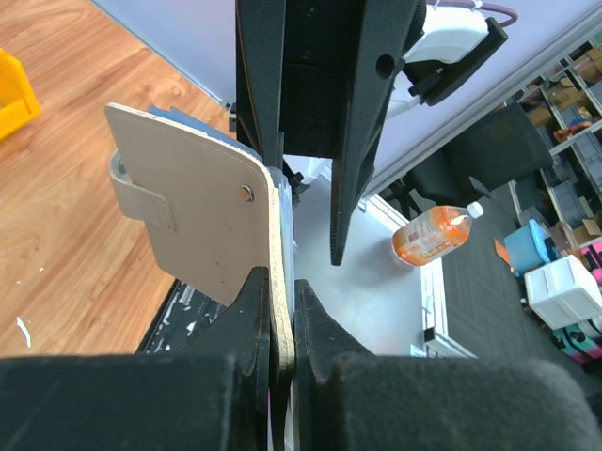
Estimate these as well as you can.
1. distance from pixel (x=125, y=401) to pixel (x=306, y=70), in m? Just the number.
0.176
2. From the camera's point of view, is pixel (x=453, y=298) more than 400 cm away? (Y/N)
N.
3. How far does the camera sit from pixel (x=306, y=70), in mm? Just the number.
185
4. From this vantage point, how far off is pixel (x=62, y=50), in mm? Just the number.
615
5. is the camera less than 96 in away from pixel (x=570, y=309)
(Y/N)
N.
